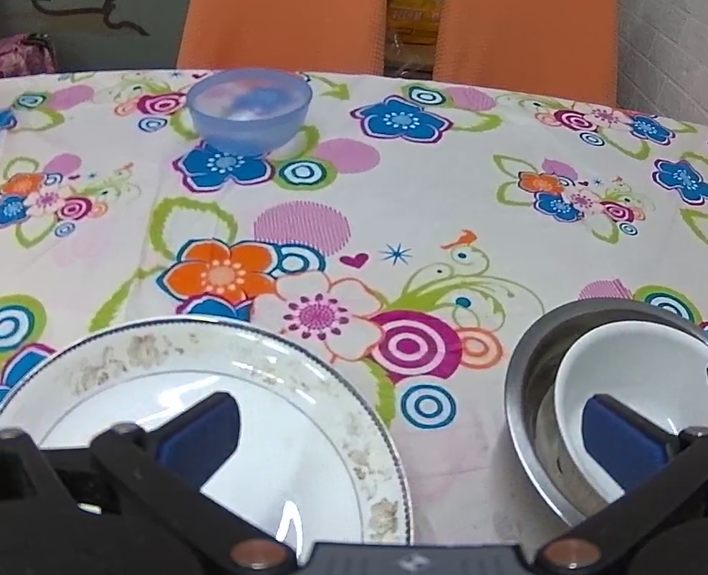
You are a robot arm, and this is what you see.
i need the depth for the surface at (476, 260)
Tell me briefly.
It's 34.4 cm away.
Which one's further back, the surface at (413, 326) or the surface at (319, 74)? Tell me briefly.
It's the surface at (319, 74).
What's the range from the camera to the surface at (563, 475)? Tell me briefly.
Close to 18.7 cm.
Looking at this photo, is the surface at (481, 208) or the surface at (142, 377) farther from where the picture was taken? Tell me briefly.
The surface at (481, 208) is further away.
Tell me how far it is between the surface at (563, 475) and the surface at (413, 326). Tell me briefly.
My estimate is 13.2 cm.
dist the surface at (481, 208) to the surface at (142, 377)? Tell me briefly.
26.7 cm or so.
